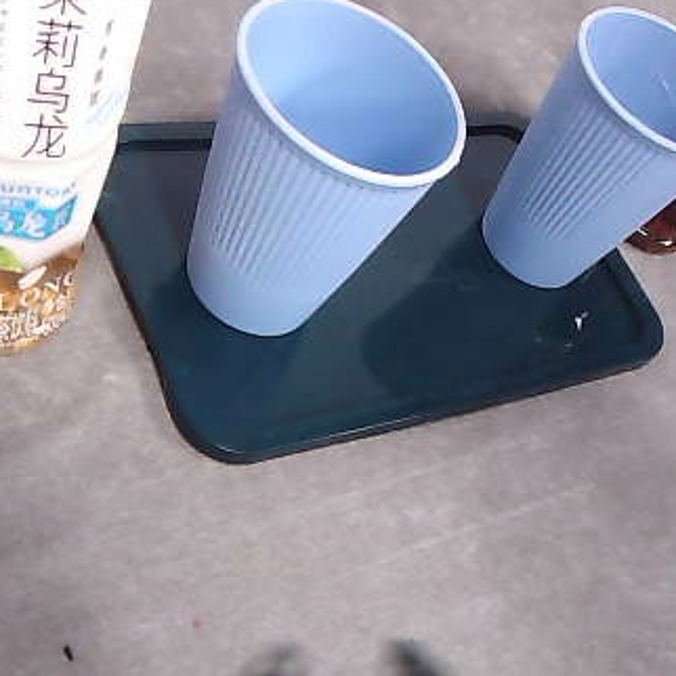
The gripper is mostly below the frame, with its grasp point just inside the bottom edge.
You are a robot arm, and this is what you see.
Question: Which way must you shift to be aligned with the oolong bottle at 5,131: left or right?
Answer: Left

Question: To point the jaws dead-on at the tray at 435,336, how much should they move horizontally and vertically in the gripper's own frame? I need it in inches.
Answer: 1.6 inches right and 1.3 inches down

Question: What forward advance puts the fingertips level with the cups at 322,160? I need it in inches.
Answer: 7.9 inches

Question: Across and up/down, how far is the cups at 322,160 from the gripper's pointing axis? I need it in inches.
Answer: 0.3 inches left and 2.0 inches up

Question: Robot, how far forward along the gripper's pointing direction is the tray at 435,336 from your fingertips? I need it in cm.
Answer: 31.5 centimeters

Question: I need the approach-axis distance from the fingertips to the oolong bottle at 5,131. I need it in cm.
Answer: 15.6 centimeters

